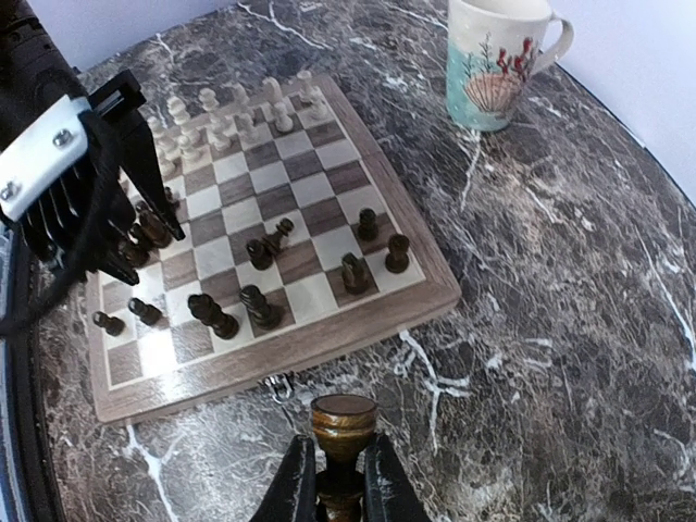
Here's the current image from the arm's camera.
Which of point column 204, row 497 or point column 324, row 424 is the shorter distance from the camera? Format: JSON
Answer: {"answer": "point column 324, row 424"}
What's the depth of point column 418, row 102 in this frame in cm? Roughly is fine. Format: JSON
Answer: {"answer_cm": 38}
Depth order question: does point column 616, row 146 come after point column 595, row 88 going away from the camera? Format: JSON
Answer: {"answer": false}
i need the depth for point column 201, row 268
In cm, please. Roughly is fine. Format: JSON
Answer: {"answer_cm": 28}
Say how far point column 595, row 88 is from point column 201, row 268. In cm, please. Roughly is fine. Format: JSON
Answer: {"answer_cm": 53}
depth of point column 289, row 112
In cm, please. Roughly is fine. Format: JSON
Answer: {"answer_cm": 35}
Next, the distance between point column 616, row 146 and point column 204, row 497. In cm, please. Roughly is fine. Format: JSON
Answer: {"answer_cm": 53}
